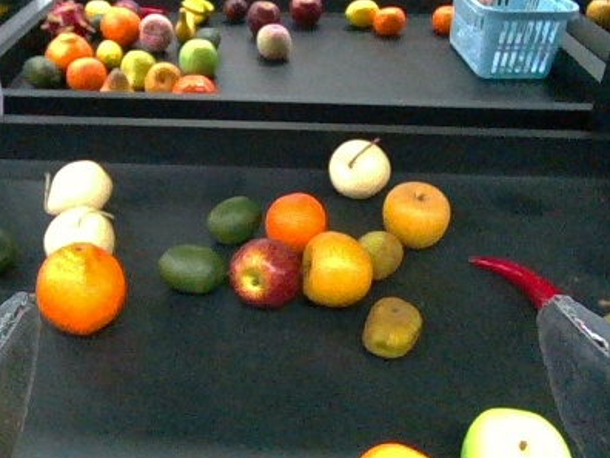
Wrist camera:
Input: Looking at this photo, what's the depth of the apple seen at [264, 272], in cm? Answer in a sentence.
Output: From the viewpoint of this photo, the apple seen at [264, 272] is 69.1 centimetres away.
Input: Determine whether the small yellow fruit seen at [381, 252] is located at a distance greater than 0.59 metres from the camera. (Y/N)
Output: Y
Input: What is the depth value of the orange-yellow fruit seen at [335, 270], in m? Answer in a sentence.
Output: In camera coordinates, the orange-yellow fruit seen at [335, 270] has a depth of 0.698 metres.
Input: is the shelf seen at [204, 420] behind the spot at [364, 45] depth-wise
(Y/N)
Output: N
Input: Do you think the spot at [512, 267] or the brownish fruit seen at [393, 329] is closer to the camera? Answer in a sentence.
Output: Weighing the spot at [512, 267] against the brownish fruit seen at [393, 329] for camera distance, the nearer is the brownish fruit seen at [393, 329].
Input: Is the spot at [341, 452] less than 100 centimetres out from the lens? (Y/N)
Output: Y
